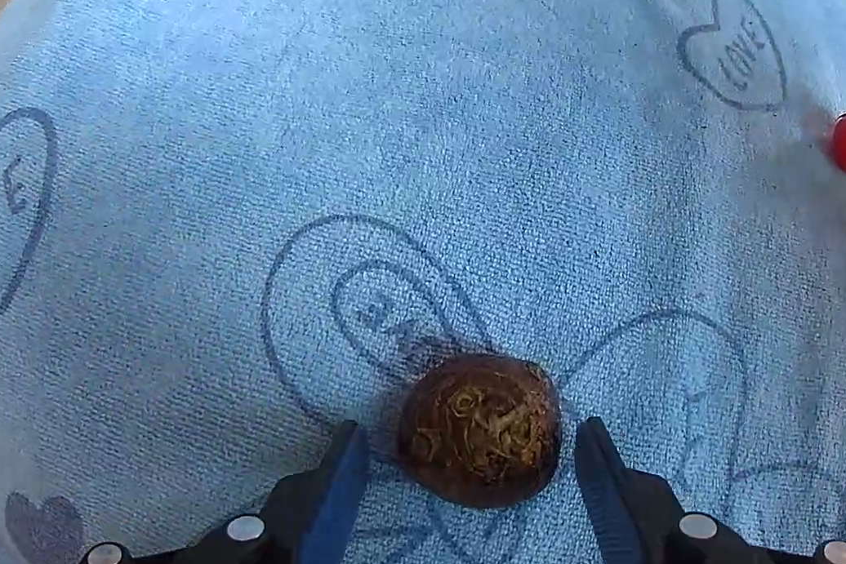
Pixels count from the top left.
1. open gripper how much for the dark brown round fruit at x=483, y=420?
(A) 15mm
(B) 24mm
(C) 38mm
(C) 38mm
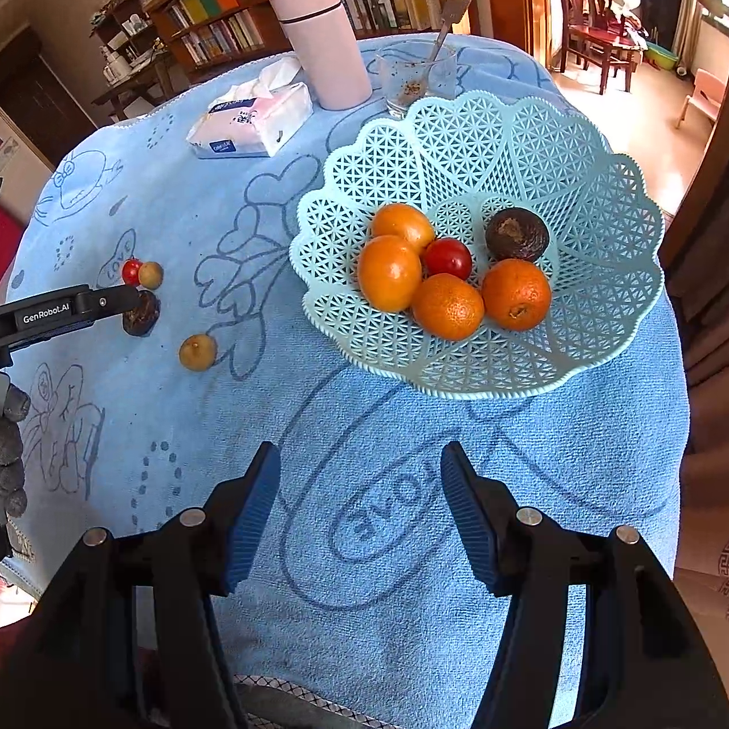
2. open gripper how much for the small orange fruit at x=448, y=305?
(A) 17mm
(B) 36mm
(B) 36mm
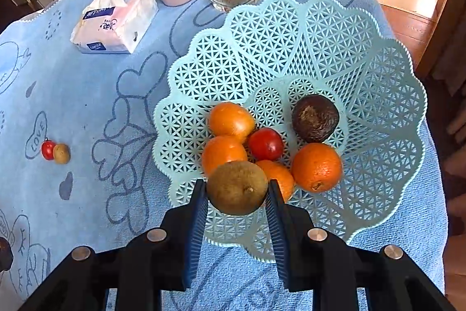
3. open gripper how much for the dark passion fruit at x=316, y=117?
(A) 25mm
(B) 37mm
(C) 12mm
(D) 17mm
(B) 37mm
